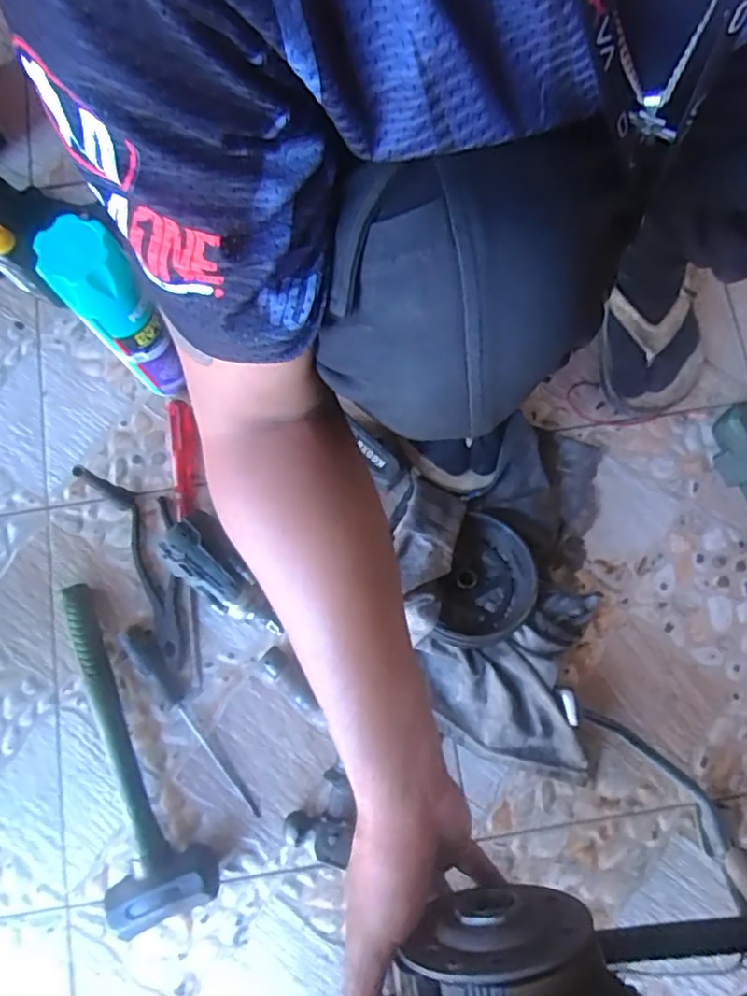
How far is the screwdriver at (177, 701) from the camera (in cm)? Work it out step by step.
Edge pixels: (138, 625), (254, 814)
Physical size across the view: about 22.6 cm
Size in the image = sqrt((254 - 138)^2 + (814 - 625)^2) = 222 px
Focal length: about 630 px
Distance from the camera = focal length * physical size / size in the image = 630 * 22.6 / 222 = 64.1 cm
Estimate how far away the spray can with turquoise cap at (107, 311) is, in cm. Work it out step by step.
Edge pixels: (45, 229), (184, 389)
Physical size across the view: about 20.1 cm
Size in the image = sqrt((184 - 45)^2 + (389 - 229)^2) = 212 px
Distance from the camera = focal length * physical size / size in the image = 630 * 20.1 / 212 = 59.7 cm
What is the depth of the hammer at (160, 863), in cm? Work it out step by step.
Edge pixels: (83, 584), (131, 938)
Physical size across the view: about 35.1 cm
Size in the image = sqrt((131 - 83)^2 + (938 - 584)^2) = 357 px
Distance from the camera = focal length * physical size / size in the image = 630 * 35.1 / 357 = 61.9 cm
